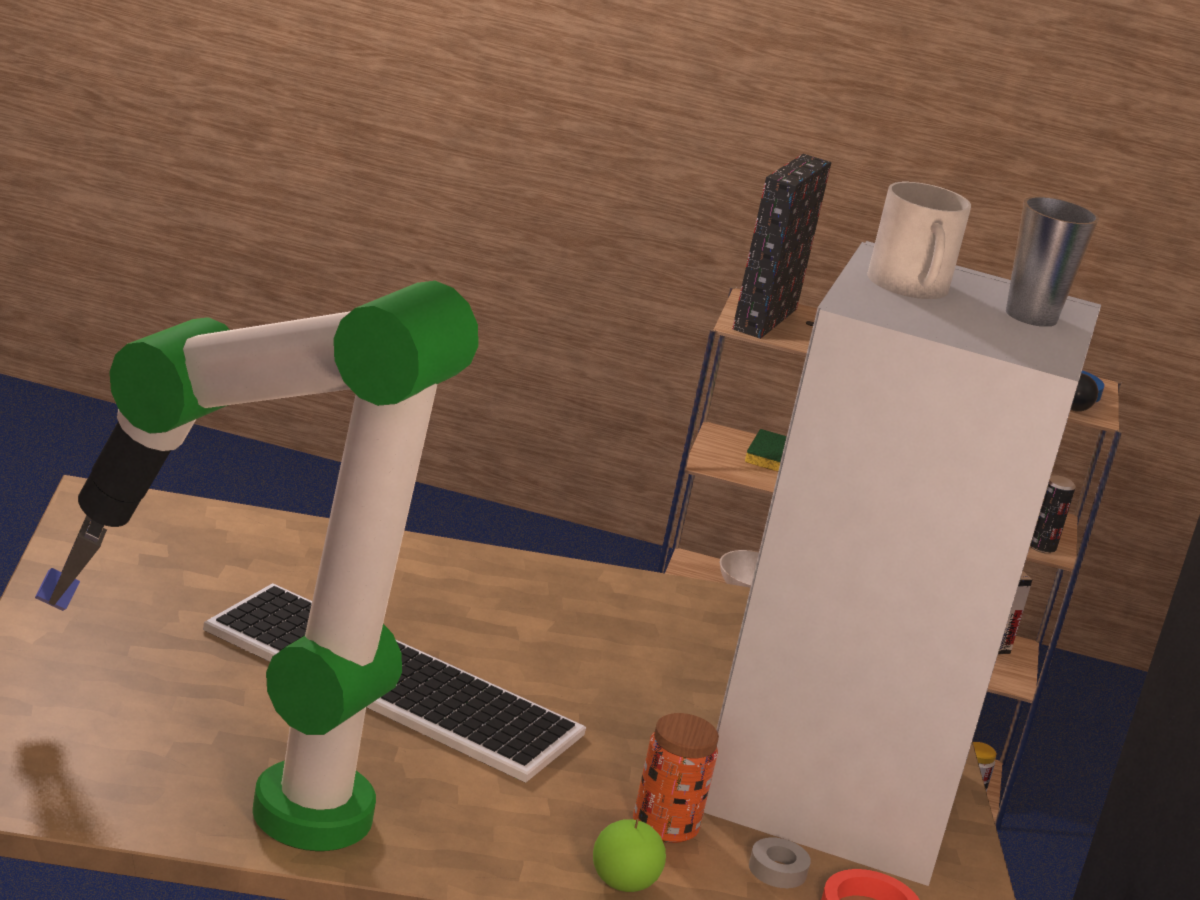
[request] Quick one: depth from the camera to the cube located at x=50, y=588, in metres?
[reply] The cube located at x=50, y=588 appears at a camera distance of 2.35m.
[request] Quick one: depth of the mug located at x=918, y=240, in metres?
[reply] The mug located at x=918, y=240 appears at a camera distance of 2.23m.
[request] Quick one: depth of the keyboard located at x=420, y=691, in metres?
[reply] The keyboard located at x=420, y=691 appears at a camera distance of 2.50m.
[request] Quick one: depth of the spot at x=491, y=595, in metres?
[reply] The spot at x=491, y=595 appears at a camera distance of 2.77m.
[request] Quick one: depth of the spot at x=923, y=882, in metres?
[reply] The spot at x=923, y=882 appears at a camera distance of 2.37m.
